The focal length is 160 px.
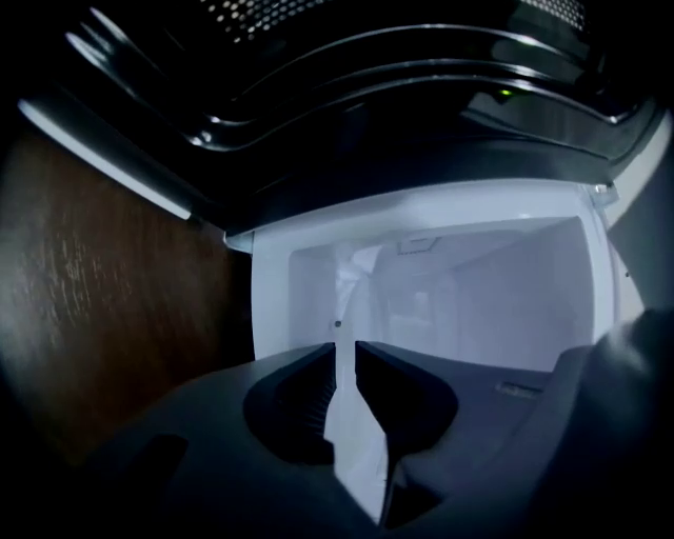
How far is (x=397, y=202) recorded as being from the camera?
6.4cm

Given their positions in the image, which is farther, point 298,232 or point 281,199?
point 298,232

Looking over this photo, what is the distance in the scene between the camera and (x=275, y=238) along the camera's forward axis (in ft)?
0.272

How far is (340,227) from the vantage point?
71mm

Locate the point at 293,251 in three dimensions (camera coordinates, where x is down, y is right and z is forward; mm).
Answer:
(-8, -24, 79)

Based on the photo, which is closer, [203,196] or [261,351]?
[203,196]

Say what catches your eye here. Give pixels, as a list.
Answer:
- turntable plate (350, 285)

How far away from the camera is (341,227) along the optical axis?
0.232 ft

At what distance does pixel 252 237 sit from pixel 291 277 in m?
0.036

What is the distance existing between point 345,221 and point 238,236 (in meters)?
0.061

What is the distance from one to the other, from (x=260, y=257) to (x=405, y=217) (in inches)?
3.06

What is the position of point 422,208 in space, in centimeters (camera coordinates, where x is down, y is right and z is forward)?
(-2.5, 3.4, 6.0)

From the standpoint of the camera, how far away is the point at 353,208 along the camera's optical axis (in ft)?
0.228

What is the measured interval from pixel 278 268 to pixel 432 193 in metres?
0.082

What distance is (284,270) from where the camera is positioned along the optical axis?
80 mm

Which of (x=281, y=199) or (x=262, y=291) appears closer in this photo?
(x=281, y=199)

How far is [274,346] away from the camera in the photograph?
0.308ft

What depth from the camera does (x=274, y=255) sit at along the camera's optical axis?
8.2 centimetres
